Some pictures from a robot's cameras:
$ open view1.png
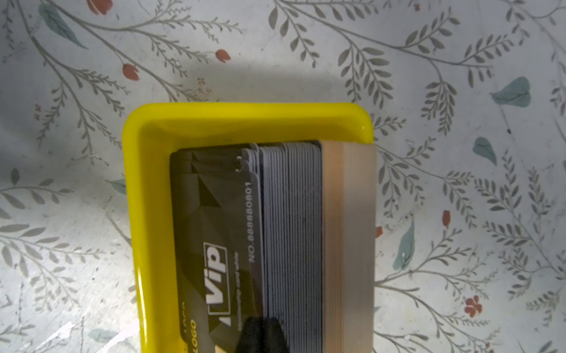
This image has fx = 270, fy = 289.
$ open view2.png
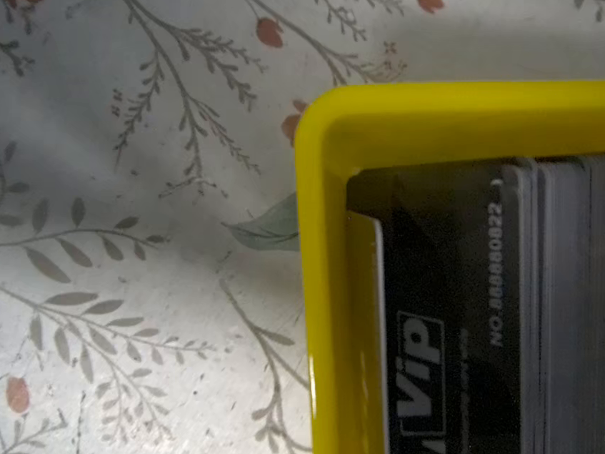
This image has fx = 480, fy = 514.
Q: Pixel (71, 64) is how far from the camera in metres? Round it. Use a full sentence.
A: From the viewpoint of this photo, pixel (71, 64) is 0.14 meters away.
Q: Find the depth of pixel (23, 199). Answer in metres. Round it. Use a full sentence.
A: The depth at pixel (23, 199) is 0.14 meters.
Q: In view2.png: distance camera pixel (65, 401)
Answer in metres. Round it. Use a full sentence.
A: Seen from the camera, pixel (65, 401) lies at a depth of 0.15 meters.
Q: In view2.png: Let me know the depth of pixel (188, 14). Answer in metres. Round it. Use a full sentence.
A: The camera is separated from pixel (188, 14) by 0.14 meters.
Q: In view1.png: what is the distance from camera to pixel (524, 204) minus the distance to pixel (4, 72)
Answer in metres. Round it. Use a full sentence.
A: Seen from the camera, pixel (524, 204) lies further off than pixel (4, 72) by about 0.08 meters.
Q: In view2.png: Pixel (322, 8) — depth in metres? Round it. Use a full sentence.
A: Pixel (322, 8) appears at a camera distance of 0.13 meters.
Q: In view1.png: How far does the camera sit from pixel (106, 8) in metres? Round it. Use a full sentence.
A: Relative to the camera, pixel (106, 8) sits at a depth of 0.12 meters.
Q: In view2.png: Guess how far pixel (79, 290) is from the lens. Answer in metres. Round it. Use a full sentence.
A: Pixel (79, 290) has a depth from the camera of 0.14 meters.
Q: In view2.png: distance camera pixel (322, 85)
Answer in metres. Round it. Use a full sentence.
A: From the lens, pixel (322, 85) is about 0.13 meters away.
